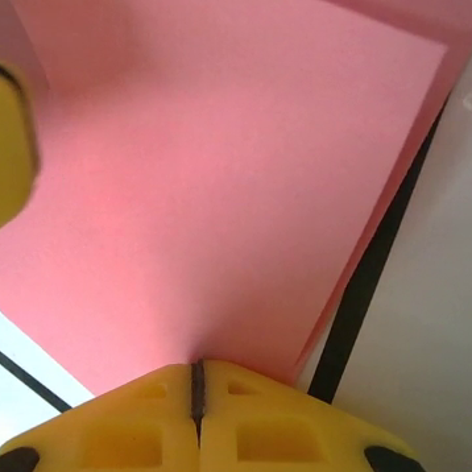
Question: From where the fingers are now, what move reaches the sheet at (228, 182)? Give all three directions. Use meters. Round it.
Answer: 0.00 metres right, 0.04 metres up and 0.01 metres forward, gripper frame.

